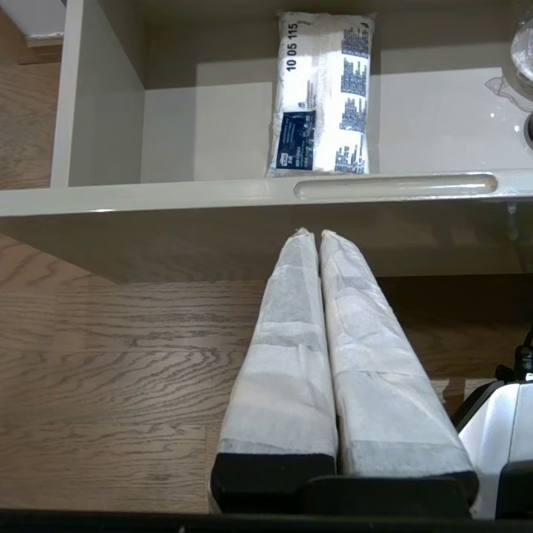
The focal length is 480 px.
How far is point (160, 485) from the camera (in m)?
0.85
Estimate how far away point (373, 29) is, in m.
0.52
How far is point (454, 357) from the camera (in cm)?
82.4
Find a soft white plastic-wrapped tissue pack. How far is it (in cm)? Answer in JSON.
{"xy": [320, 146], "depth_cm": 48.4}
